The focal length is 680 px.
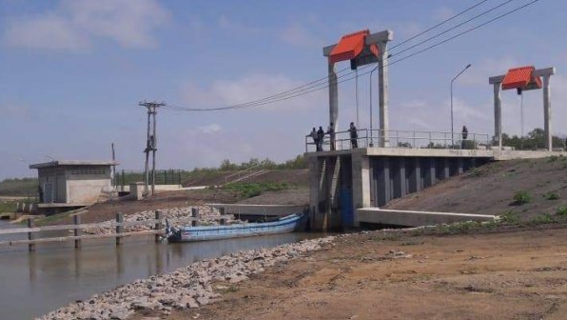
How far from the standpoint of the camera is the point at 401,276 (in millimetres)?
14609

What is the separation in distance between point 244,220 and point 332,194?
907 cm

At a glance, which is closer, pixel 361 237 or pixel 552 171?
pixel 361 237

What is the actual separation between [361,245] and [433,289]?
9399 mm

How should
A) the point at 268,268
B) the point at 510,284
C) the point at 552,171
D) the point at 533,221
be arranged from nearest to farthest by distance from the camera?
the point at 510,284, the point at 268,268, the point at 533,221, the point at 552,171

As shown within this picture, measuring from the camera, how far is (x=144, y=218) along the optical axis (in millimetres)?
45023

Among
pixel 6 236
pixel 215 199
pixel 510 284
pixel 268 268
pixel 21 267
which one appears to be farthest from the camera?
pixel 215 199

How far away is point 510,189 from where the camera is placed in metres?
31.7

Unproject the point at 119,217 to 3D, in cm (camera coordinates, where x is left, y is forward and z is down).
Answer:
(797, 3344, 281)

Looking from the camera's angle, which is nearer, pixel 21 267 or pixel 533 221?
pixel 533 221

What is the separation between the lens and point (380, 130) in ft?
118

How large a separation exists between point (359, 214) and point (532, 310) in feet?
77.2

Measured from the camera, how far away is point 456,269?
15.1 metres

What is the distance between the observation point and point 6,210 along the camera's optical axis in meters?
69.9

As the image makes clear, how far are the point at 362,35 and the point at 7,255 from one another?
69.2ft

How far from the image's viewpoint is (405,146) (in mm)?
37731

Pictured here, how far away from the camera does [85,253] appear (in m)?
30.8

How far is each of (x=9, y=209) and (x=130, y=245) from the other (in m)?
41.5

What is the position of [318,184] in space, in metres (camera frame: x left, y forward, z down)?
(-1.89, 37.06, 1.32)

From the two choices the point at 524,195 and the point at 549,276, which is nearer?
the point at 549,276

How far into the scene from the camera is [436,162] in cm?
3840

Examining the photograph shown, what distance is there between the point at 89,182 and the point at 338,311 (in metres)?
47.6

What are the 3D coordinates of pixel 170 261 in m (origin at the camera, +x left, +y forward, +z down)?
(4.53, 27.51, 4.08)
